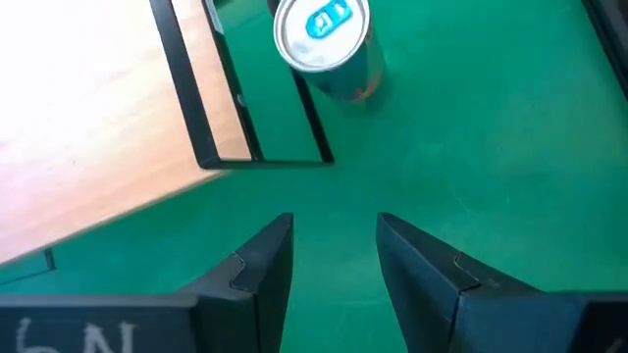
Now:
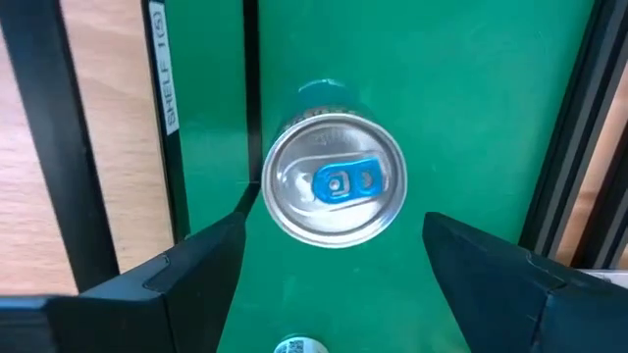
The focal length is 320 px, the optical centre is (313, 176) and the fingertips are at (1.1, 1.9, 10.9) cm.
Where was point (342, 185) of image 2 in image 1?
[325, 21]
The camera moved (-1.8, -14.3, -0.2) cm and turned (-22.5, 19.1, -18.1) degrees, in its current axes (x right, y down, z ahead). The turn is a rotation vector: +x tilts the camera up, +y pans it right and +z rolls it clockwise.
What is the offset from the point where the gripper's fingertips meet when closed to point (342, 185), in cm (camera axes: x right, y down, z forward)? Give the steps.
Same point in image 1: (325, 21)
Lens distortion: small
Corrected for the turn = (325, 21) rotated by (22.5, -19.1, 18.1) degrees = (293, -190)
Shift in y = -190 − 185 = -375 px
Pixels from centre = -190 − 176 = -366 px
Depth = (focal length × move down − pixels from centre × move ahead) / shift = (320 × (-14.3) − (-366) × (-0.2)) / (-375) = (-4576 − 73.2) / (-375) = -4649.2 / (-375) = 12.4 cm
Right of the camera = (x − centre x) × depth / focal length = (342 − 313) × 12.4 / 320 = 1.1 cm
Down from the camera = (y − centre y) × depth / focal length = (185 − 176) × 12.4 / 320 = 0.3 cm
Offset = (right, down, depth) − fingertips = (1.1, 0.3, 12.4) − (1.1, 1.9, 10.9) = (0.0, -1.6, 1.5) cm
Is that point where the fingertips would close? no
